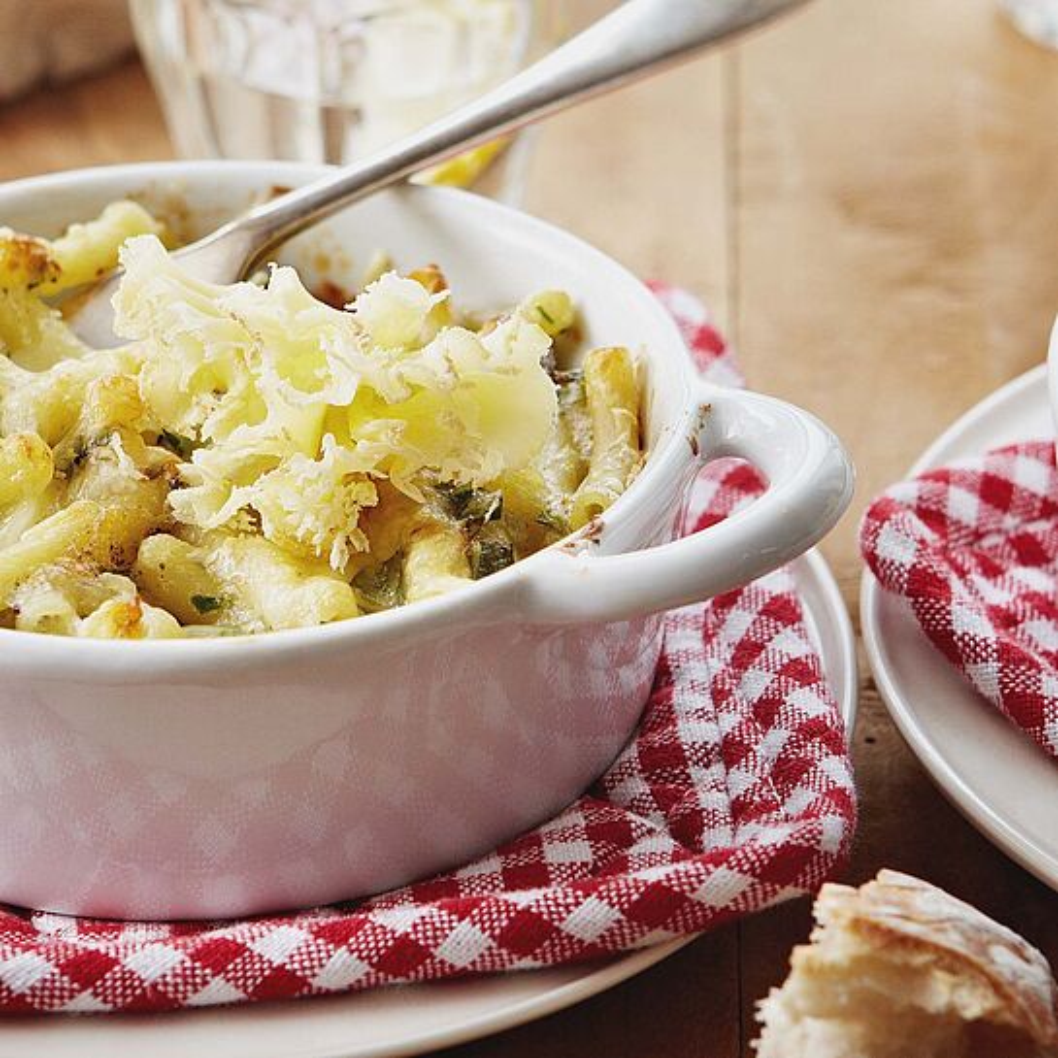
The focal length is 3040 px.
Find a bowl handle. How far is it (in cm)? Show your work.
Location: (725, 542)
Opposite edges: (530, 620), (837, 441)
Size in the image = √((837 − 530)² + (620 − 441)²) = 355 px
Physical size ≈ 6.0 cm
Depth = focal length × physical size / size in the image = 3040 × 6.0 / 355 = 51.4 cm
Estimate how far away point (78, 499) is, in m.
0.557
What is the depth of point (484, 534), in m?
0.555
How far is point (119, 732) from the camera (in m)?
0.509
